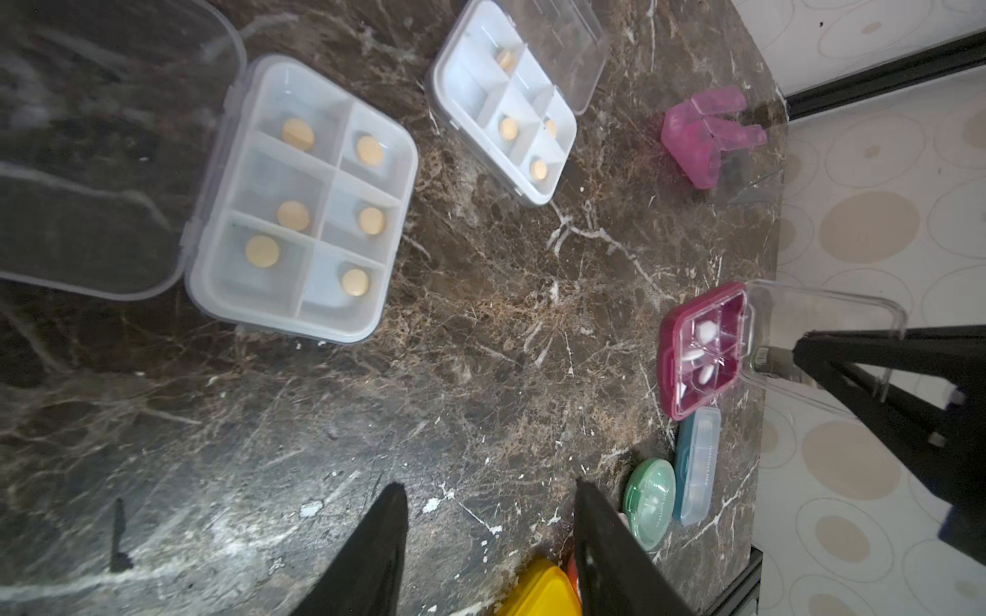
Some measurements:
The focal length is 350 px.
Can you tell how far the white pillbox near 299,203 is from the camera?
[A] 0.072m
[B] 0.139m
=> B
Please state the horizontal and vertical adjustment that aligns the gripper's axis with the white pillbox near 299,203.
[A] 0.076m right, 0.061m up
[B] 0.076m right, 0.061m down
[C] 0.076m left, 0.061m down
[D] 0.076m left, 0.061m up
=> D
